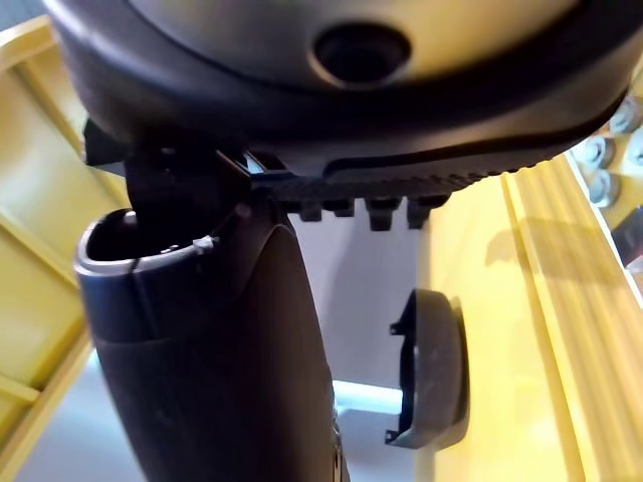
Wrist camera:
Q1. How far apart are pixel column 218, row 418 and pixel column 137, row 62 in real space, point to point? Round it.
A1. 7 cm

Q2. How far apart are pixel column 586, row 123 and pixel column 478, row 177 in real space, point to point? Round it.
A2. 2 cm

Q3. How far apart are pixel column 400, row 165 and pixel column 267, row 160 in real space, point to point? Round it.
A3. 3 cm

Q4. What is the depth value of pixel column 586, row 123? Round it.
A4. 6 cm

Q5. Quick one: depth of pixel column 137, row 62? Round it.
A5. 5 cm

